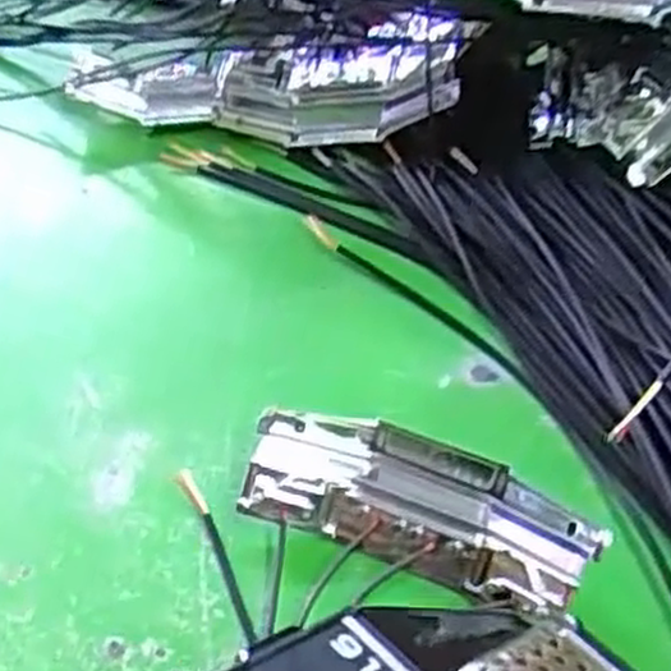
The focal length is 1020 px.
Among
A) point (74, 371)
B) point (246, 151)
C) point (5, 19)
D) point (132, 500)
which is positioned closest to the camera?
point (132, 500)

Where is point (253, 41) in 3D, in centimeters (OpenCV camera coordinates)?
(-3.5, -12.2, 44.2)

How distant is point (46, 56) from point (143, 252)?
0.445 ft

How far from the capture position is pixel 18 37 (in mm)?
492

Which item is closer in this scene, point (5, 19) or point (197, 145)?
point (197, 145)

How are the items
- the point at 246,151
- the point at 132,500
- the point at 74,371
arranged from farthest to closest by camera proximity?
the point at 246,151 → the point at 74,371 → the point at 132,500

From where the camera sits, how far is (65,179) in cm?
43.3

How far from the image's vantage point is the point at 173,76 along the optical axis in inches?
18.14

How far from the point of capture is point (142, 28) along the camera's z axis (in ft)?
1.450

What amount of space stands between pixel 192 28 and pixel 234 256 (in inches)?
4.11

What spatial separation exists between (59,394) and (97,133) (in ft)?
0.488

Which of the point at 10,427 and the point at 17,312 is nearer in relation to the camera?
the point at 10,427

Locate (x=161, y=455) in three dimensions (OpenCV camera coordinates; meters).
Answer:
(-0.055, 0.038, 0.320)

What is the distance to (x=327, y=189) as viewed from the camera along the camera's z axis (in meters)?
0.424

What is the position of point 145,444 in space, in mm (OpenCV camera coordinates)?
(-62, 35, 324)

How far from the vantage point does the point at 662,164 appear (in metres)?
0.386

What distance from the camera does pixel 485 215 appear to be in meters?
0.405

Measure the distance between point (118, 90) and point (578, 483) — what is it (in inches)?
10.24

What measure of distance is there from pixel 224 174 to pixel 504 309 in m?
0.131

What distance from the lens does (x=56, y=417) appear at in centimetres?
33.7

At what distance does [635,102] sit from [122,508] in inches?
8.73

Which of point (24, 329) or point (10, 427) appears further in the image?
point (24, 329)

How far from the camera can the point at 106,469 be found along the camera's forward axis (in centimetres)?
31.5
